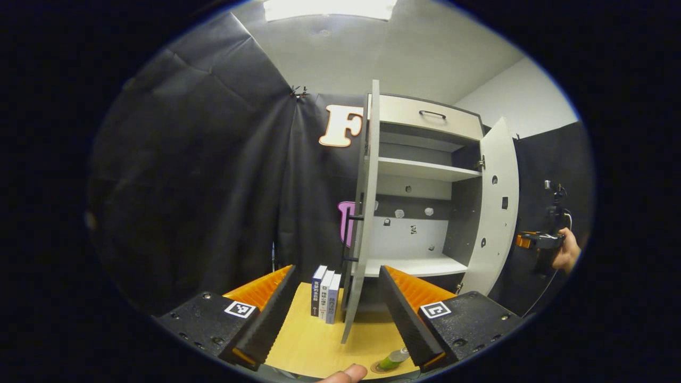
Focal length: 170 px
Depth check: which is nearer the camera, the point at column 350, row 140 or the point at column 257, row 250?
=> the point at column 257, row 250
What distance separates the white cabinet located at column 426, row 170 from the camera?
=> 59.3 centimetres
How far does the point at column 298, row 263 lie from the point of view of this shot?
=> 87.7 centimetres
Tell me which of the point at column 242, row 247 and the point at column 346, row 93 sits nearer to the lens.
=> the point at column 242, row 247
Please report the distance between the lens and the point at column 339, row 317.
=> 55.0 centimetres
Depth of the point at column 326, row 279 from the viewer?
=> 57.7 centimetres
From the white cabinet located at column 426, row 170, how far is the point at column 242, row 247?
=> 80.2 centimetres
